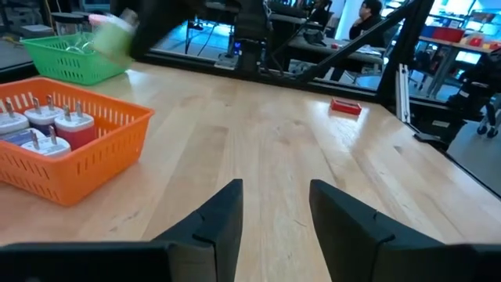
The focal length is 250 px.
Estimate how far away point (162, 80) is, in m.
0.52
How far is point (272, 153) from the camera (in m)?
0.34
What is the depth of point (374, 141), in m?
0.43
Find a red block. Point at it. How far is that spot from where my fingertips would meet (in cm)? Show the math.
Where the fingertips would meet: pixel (276, 188), depth ~ 11.0 cm
Red block: pixel (345, 106), depth ~ 53.9 cm
Ahead = object depth - fingertip depth = 53.9 - 11.0 = 42.9 cm
Right of the fingertips ~ 18.8 cm
Down from the fingertips ~ -9.8 cm
Total distance = sqrt(ahead**2 + right**2 + down**2) = sqrt(42.9**2 + 18.8**2 + (-9.8)**2) = 47.9 cm
